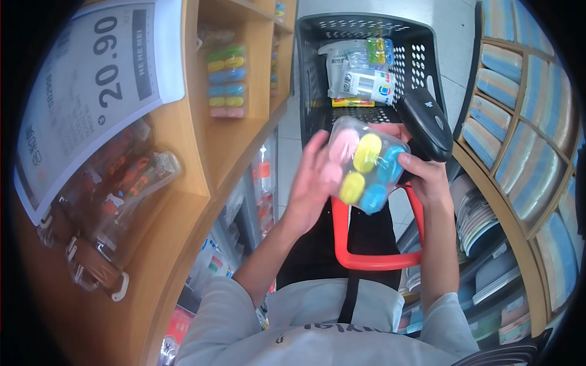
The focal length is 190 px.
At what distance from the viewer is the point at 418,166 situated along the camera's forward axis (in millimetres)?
200

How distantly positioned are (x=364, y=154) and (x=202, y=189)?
0.831 ft

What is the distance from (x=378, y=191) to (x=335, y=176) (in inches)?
2.68

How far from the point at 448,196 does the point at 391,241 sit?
0.389 meters

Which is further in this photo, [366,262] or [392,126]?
[366,262]

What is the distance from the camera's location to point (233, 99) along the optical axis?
47.1 centimetres

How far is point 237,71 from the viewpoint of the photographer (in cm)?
42.6

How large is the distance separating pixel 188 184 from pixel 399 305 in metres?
0.608

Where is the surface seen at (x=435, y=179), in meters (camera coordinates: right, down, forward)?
(0.171, -0.015, 0.197)

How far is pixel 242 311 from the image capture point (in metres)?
0.260

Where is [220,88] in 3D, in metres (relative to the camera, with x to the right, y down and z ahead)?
(-0.234, -0.296, 0.447)

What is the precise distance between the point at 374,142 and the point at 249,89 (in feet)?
1.555

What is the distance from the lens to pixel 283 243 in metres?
0.304

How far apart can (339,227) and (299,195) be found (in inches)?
7.17

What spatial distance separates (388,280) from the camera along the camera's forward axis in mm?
438

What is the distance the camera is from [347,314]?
36.1 cm

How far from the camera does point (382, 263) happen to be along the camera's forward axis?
350 millimetres

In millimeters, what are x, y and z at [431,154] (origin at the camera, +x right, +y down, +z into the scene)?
(158, -46, 188)

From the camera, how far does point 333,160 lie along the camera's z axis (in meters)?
0.257
